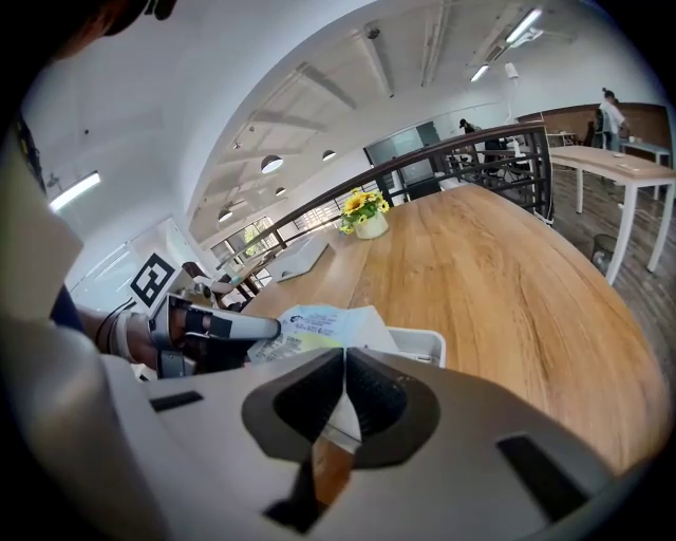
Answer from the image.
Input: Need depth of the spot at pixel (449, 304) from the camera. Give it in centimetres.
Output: 21.3 centimetres
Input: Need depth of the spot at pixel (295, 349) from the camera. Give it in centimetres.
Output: 15.6 centimetres
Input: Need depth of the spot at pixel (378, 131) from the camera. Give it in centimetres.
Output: 448.1 centimetres
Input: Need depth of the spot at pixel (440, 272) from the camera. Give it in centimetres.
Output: 27.6 centimetres
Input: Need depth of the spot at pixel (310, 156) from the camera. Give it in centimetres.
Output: 510.8 centimetres
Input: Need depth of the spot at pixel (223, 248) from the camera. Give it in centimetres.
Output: 517.1 centimetres
